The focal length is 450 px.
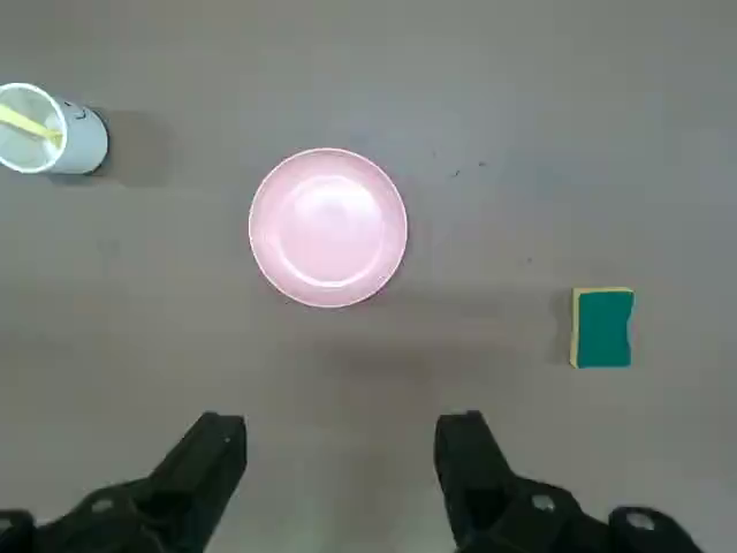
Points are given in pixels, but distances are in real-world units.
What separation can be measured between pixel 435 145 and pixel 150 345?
0.467 metres

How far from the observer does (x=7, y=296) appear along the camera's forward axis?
1.997ft

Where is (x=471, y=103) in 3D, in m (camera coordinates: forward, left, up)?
(0.548, -0.123, 0.220)

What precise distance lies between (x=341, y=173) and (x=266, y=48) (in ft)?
0.580

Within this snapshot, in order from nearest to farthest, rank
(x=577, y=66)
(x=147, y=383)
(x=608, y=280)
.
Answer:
(x=577, y=66) → (x=608, y=280) → (x=147, y=383)

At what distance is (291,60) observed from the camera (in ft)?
1.796

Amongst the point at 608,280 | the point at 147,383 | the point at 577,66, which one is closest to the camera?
the point at 577,66

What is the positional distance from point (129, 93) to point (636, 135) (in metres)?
0.637

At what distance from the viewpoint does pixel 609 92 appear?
54.0 cm

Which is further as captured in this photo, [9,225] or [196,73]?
[9,225]

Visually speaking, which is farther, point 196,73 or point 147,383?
point 147,383

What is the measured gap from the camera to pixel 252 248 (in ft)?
1.850

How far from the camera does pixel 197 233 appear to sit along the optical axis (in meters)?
0.586

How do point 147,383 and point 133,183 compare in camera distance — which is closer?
point 133,183

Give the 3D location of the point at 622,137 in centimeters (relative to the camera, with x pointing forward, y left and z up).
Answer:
(54.8, -31.0, 17.8)

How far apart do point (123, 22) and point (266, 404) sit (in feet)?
1.716

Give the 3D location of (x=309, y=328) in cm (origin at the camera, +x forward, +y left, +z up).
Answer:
(60.0, 8.5, -6.4)

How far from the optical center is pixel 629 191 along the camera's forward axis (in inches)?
21.96

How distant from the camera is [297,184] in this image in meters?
0.568

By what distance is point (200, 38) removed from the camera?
547 millimetres

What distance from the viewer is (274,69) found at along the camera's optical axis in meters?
0.550

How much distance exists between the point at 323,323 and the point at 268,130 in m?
0.258

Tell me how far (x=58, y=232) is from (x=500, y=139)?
0.593 m
